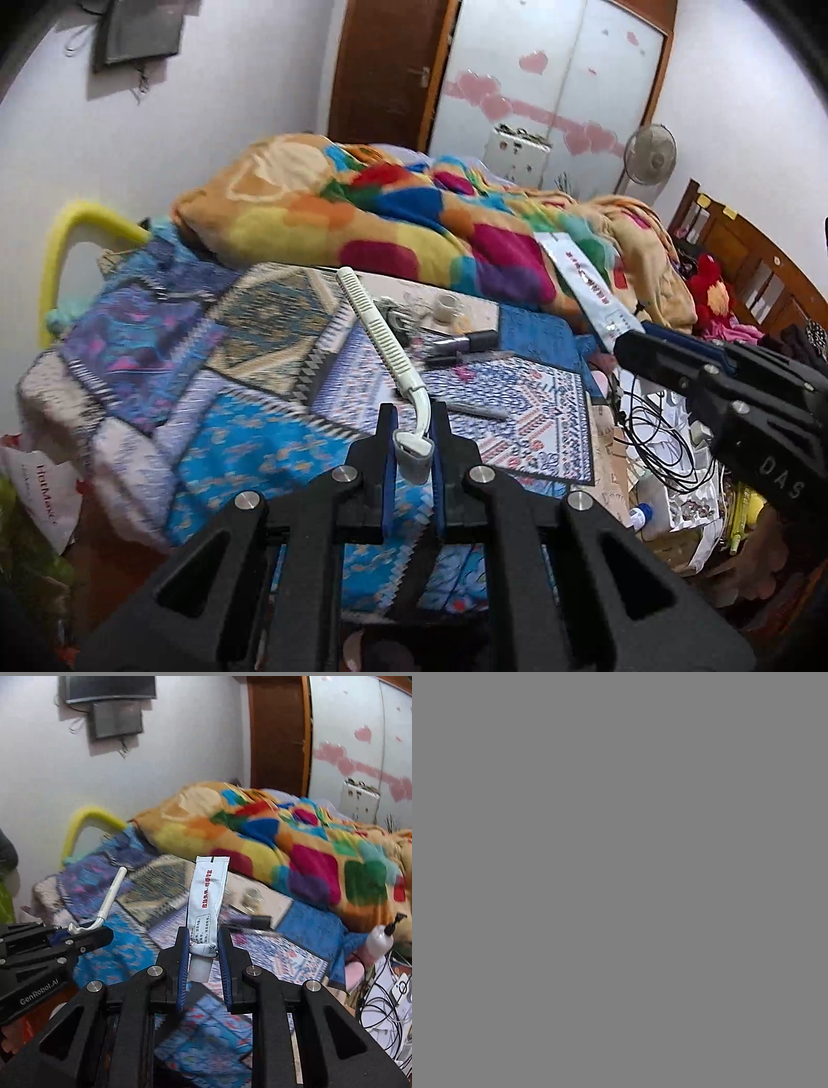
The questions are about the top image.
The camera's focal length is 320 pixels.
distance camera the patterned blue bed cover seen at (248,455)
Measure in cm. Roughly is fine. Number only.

26

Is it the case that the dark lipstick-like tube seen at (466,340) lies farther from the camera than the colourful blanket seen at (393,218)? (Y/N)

N

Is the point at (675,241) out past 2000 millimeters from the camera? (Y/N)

N

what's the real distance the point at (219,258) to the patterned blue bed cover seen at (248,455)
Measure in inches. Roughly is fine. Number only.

18

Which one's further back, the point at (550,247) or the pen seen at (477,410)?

pen seen at (477,410)

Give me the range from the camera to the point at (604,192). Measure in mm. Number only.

1911

